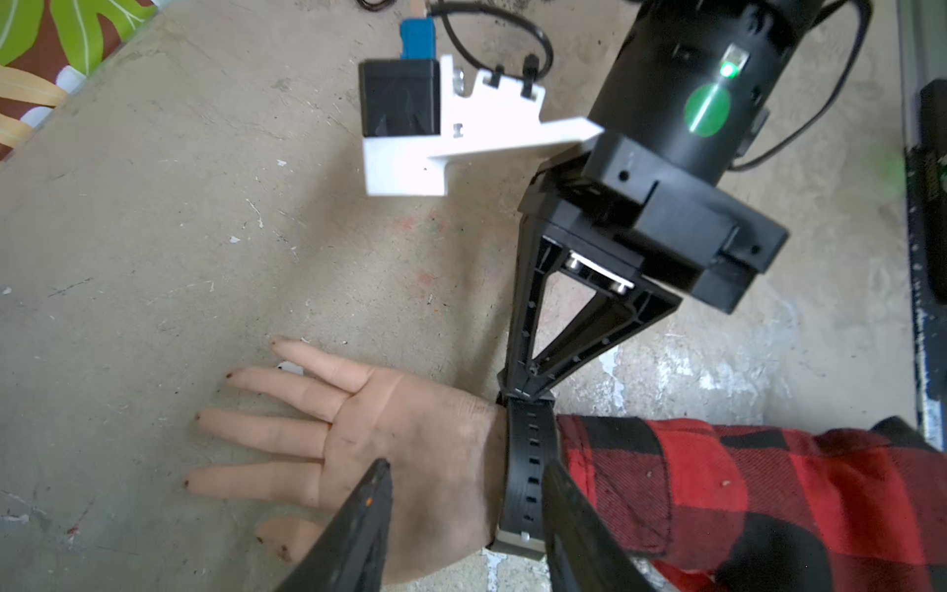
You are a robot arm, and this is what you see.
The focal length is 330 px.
Going 2.9 inches along the direction the fingers point: short of the watch still?
Answer:
No.
Check whether the watch lies right of the TCP.
Answer:
Yes.
